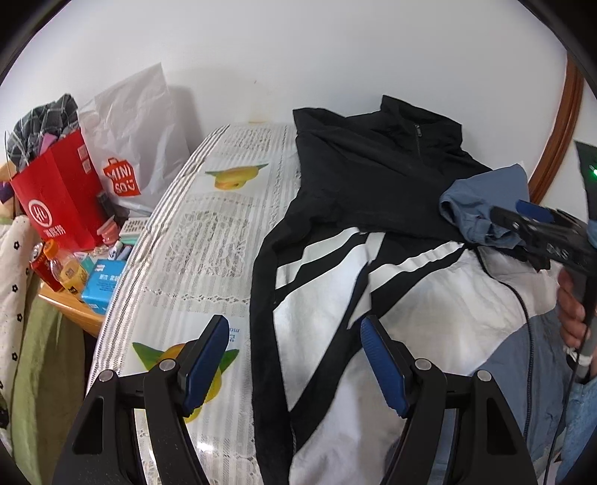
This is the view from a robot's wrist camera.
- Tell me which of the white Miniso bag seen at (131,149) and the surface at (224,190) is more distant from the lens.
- The white Miniso bag seen at (131,149).
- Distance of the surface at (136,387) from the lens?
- 0.060 metres.
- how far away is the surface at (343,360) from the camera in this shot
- 0.137 metres.
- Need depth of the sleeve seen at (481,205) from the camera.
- 0.215 metres.
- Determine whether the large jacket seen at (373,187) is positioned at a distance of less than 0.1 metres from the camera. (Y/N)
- N.
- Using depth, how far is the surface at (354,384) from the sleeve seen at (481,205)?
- 0.263 metres.
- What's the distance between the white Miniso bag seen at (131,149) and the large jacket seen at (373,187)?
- 0.425 metres.
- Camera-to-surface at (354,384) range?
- 0.128 metres.
